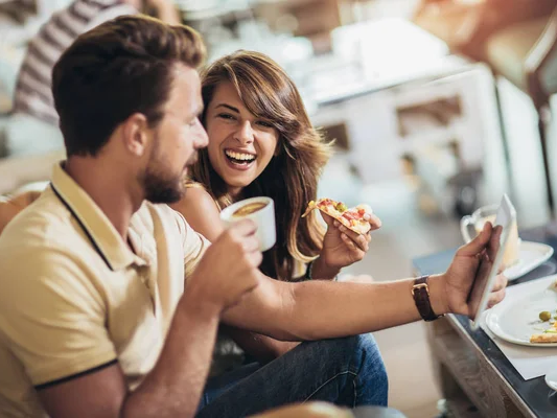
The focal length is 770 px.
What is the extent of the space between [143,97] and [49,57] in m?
3.32

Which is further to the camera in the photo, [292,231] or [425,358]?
[425,358]

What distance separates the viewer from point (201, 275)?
4.12ft

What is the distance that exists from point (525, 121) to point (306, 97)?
1.80 metres

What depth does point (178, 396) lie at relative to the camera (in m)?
1.22

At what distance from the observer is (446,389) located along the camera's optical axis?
7.19 feet

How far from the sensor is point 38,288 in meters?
1.19

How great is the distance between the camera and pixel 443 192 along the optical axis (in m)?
4.38

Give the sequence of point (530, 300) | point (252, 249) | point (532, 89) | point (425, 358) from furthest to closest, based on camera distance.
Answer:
1. point (532, 89)
2. point (425, 358)
3. point (530, 300)
4. point (252, 249)

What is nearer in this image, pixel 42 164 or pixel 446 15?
pixel 42 164

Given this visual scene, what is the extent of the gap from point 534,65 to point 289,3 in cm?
167

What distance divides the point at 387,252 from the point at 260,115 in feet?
6.39

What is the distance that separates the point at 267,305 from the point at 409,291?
31 cm

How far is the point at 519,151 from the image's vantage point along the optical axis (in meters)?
4.85

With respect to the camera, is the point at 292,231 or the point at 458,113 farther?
the point at 458,113

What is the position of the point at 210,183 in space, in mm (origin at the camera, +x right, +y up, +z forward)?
(-189, 71, 2144)

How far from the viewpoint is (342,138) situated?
4615mm

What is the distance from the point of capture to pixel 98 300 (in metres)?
1.28

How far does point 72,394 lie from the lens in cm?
119

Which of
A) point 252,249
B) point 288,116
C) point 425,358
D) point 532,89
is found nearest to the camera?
point 252,249

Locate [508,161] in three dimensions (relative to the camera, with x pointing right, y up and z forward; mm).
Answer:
(1304, 270, 4363)

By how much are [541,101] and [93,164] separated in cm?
298

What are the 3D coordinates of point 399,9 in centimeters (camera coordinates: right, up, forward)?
(79, 130, 504)
